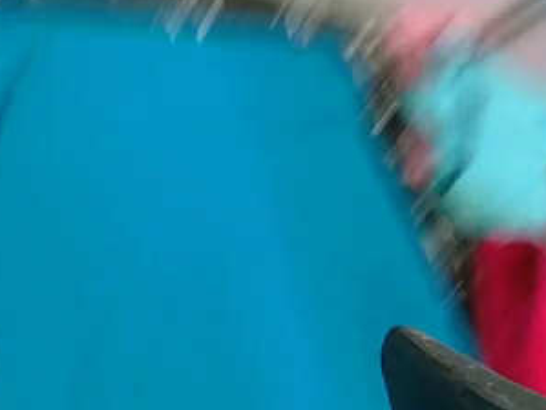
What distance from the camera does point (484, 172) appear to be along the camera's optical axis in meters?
0.755

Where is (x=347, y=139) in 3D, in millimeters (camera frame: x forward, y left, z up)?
(726, -72, 64)

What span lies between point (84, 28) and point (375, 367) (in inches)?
14.17

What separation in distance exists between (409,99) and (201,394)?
1.487 ft

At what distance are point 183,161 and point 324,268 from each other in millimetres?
152

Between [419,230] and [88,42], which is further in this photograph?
[419,230]

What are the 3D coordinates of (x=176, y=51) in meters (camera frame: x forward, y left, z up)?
(0.613, 0.084, 0.130)

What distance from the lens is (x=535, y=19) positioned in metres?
0.897

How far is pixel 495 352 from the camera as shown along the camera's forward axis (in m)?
0.695

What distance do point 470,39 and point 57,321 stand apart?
0.700 meters

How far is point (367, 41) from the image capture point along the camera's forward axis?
85.5 cm

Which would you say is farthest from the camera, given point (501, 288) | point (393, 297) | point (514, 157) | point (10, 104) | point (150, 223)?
point (514, 157)

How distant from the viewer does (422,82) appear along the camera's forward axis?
819 mm

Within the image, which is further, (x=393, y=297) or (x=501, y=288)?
(x=501, y=288)

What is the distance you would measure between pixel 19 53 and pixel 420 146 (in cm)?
43.8

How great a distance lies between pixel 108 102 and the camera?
533 mm

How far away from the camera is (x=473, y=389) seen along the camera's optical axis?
10.8cm

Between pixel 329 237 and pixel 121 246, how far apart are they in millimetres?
216

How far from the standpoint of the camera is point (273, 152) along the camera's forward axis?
636 millimetres

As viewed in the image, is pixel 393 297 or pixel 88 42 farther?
pixel 393 297

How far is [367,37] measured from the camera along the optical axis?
858 mm

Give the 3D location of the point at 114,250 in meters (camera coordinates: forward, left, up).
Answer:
(0.472, 0.108, -0.031)

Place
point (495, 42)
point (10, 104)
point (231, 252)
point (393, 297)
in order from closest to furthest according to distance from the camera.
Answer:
point (10, 104) → point (231, 252) → point (393, 297) → point (495, 42)
